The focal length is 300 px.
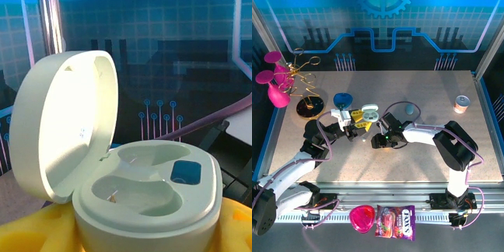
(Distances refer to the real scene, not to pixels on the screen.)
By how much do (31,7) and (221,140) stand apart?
72.9cm

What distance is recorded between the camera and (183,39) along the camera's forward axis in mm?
727

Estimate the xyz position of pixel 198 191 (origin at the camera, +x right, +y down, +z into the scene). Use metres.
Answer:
(0.019, 0.017, 0.078)

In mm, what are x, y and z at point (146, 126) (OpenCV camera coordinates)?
(59, 0, 857)

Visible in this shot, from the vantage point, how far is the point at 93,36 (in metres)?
0.826

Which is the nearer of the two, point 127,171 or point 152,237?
point 152,237

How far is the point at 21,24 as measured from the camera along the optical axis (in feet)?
2.532

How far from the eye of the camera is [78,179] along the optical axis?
3.68 inches

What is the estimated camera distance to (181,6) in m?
0.700

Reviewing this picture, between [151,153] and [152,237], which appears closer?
[152,237]

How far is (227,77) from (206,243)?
69.4 cm

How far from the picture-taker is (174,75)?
0.769 metres

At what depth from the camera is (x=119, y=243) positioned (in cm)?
6.8

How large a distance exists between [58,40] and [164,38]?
31.1 centimetres

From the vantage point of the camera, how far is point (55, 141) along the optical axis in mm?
89

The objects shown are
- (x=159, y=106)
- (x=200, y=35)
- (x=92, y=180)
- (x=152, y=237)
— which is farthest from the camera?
(x=159, y=106)

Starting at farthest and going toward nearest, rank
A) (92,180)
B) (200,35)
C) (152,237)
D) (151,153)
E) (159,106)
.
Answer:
(159,106)
(200,35)
(151,153)
(92,180)
(152,237)

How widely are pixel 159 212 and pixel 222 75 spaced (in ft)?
2.279

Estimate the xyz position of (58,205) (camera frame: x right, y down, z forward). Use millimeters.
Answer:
(-18, 22, 85)

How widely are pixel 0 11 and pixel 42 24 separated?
0.467 feet

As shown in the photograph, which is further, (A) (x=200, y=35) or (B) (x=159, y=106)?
(B) (x=159, y=106)

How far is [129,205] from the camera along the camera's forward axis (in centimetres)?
8.2
